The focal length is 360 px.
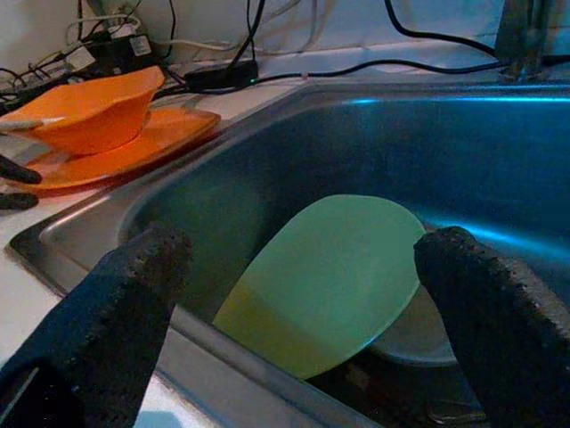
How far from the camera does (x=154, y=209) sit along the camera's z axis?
32.6cm

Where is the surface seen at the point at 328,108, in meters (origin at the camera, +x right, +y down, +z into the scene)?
(0.057, -0.133, 0.463)

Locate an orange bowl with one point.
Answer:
(93,107)

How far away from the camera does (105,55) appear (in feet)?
2.42

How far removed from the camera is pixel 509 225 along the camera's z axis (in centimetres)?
40.5

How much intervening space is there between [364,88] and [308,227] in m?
0.20

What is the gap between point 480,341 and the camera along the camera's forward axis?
0.254 feet

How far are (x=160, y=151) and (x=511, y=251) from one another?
0.40m

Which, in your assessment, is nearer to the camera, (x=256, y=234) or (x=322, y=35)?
(x=256, y=234)

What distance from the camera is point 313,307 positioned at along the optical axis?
31.7cm

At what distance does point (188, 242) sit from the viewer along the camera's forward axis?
10.3 cm

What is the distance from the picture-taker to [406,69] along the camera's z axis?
1.601 ft

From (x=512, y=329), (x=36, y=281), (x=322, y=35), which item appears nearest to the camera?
(x=512, y=329)

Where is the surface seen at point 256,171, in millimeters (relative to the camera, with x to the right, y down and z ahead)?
(-34, -47, 434)

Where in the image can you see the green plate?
[329, 275]

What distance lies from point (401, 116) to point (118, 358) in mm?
428

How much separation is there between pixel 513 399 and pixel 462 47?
0.47 m

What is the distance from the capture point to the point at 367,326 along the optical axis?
255mm

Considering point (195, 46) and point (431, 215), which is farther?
point (195, 46)
